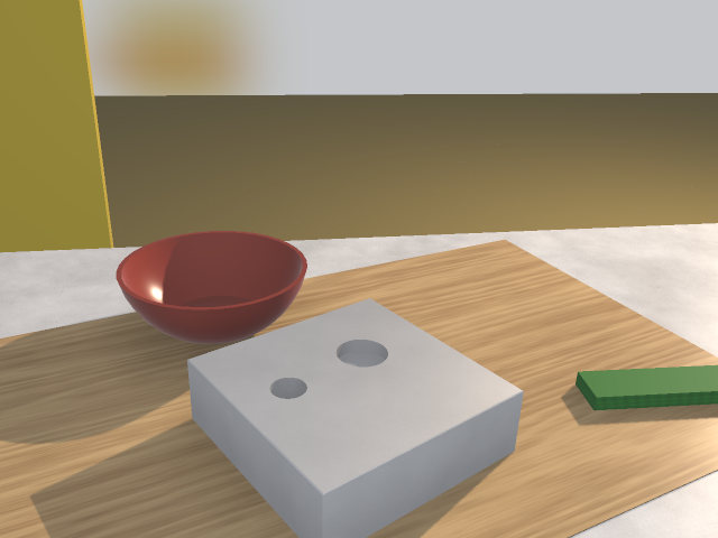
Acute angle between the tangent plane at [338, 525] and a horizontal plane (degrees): 90
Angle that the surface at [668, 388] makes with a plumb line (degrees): 88
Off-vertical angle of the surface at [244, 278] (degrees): 42
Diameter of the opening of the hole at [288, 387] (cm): 1.7
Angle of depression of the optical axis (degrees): 25
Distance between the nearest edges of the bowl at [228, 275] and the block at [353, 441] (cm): 2.4
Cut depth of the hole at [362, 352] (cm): 0.7
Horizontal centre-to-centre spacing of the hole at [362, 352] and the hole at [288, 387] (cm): 4.7
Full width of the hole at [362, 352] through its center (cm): 2.7
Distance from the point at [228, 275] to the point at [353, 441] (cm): 22.0
